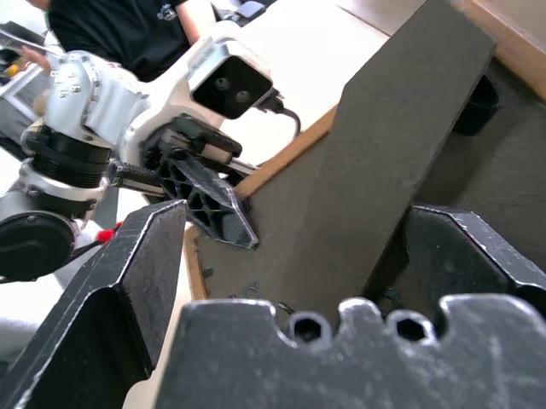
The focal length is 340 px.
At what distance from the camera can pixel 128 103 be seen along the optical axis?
0.226 meters

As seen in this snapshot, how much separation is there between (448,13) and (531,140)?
1.76 inches

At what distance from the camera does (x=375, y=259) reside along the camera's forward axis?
0.100 metres

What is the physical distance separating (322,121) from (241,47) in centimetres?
7.2

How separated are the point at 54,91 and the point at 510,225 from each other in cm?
27.4

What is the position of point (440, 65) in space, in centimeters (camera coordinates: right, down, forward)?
(4.9, -4.0, 9.6)

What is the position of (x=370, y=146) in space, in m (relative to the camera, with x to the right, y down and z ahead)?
(0.033, -0.019, 0.108)

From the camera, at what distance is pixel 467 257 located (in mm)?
71

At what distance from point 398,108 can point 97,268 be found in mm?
92

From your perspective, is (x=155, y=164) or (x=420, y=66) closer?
(x=420, y=66)

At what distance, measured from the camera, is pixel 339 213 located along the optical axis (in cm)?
11.5

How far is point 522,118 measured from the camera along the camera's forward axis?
0.331 feet

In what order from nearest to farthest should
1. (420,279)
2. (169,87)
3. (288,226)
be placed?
1. (420,279)
2. (288,226)
3. (169,87)

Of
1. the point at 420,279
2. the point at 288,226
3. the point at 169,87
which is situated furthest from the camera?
the point at 169,87

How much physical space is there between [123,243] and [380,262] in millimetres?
72

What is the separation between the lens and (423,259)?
0.294 ft

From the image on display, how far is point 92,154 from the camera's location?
0.260m

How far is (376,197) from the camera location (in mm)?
103

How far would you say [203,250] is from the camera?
0.170 meters

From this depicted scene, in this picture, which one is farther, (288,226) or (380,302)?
(288,226)

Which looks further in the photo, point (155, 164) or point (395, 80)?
point (155, 164)

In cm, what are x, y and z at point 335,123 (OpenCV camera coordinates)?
(2.4, -2.9, 12.0)

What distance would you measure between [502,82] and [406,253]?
63 millimetres
